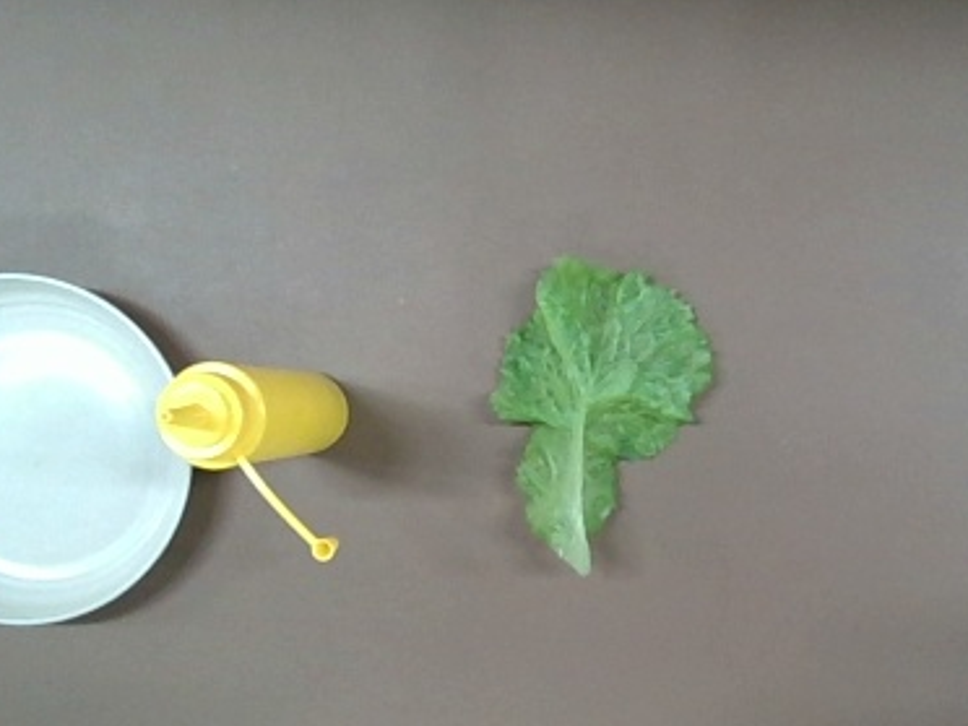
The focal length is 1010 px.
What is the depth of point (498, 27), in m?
0.57
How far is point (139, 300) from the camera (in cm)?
58.1
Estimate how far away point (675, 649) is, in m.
0.59
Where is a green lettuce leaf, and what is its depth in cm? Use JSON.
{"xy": [597, 394], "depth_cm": 56.3}
